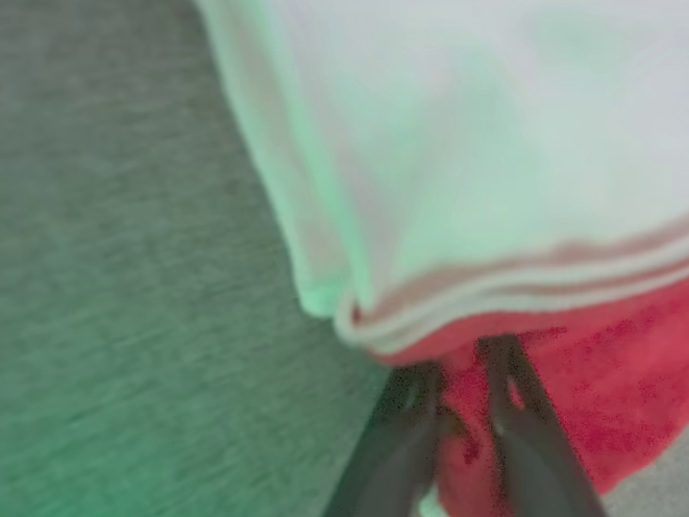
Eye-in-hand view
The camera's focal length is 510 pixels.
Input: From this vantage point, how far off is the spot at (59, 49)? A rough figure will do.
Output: 7 centimetres
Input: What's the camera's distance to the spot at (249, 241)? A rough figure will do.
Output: 8 centimetres
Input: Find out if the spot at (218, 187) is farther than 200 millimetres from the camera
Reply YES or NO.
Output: NO
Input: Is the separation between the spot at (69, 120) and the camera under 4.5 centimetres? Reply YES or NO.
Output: NO
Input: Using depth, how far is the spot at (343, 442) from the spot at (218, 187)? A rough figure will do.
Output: 4 centimetres
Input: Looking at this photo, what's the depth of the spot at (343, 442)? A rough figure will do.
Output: 9 centimetres
